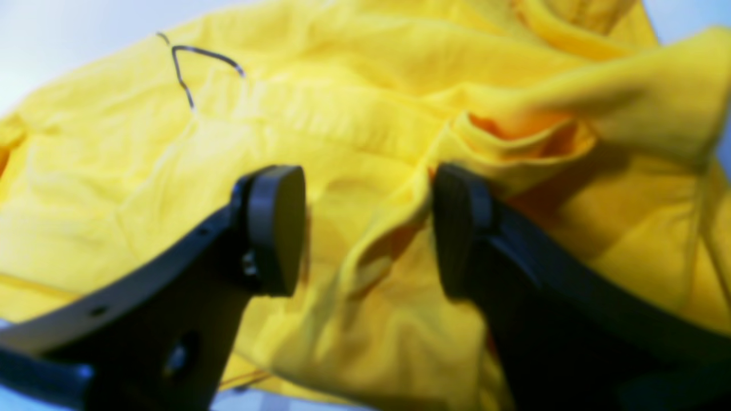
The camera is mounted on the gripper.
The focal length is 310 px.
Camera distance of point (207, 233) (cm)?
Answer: 7.8
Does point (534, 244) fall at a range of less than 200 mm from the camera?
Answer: Yep.
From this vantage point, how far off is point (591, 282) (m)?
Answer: 0.059
